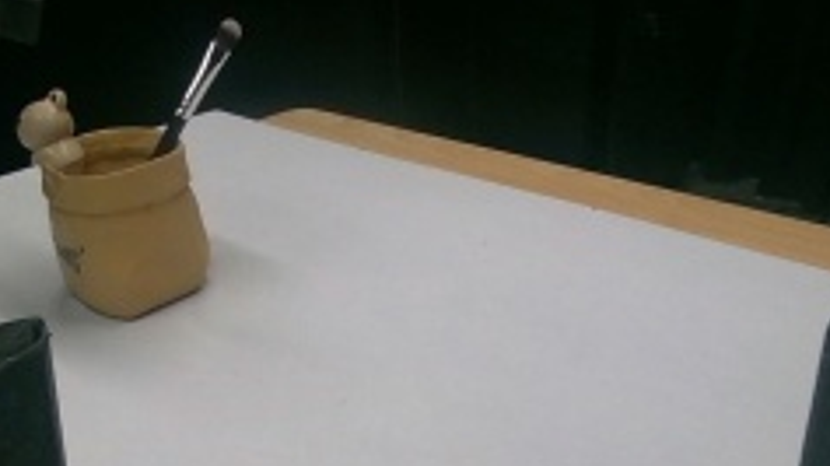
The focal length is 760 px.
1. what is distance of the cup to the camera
The photo places the cup at a depth of 13.9 in.
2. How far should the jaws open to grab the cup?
For the cup, the width is 2.8 in.
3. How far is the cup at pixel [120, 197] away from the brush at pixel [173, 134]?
The real-world distance between the cup at pixel [120, 197] and the brush at pixel [173, 134] is approximately 2.1 in.
